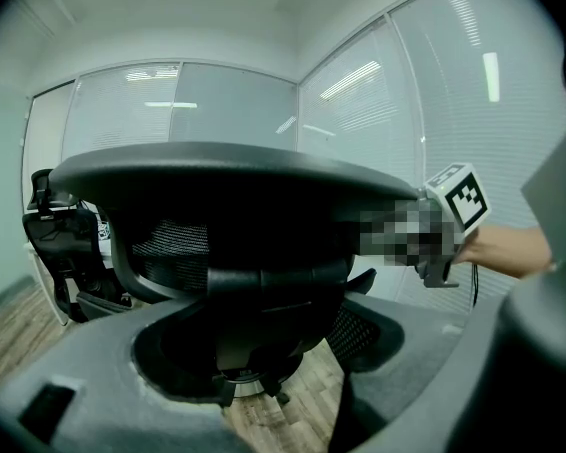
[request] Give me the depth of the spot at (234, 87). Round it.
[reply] 111 centimetres
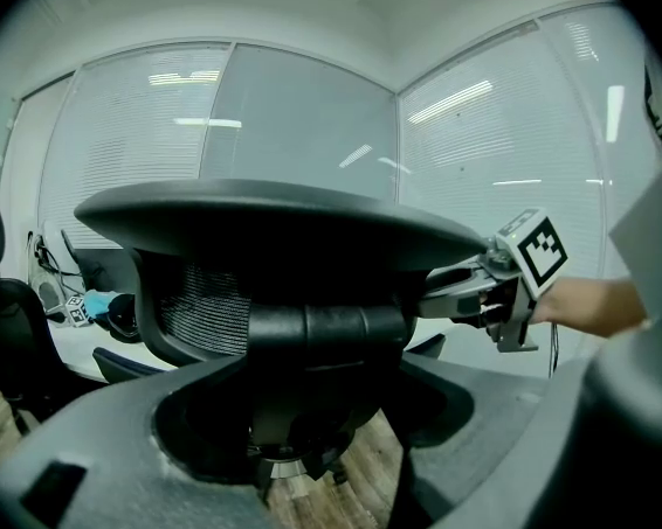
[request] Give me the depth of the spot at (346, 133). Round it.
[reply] 101 centimetres
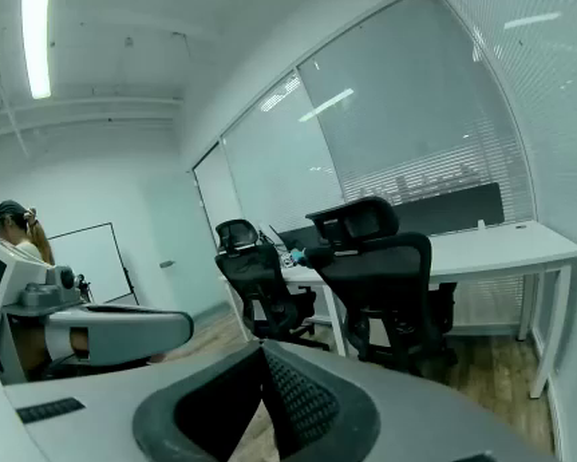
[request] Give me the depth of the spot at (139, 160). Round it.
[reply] 254 centimetres
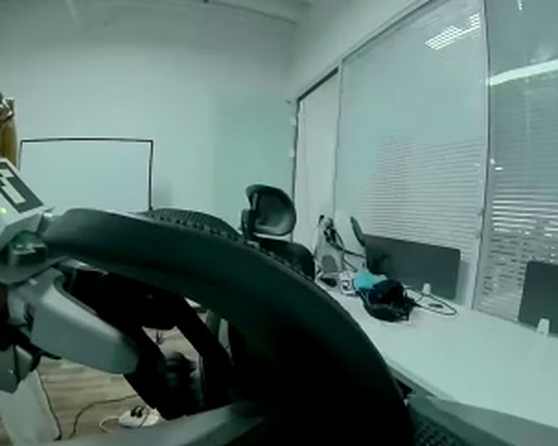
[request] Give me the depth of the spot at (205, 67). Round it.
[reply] 293 centimetres
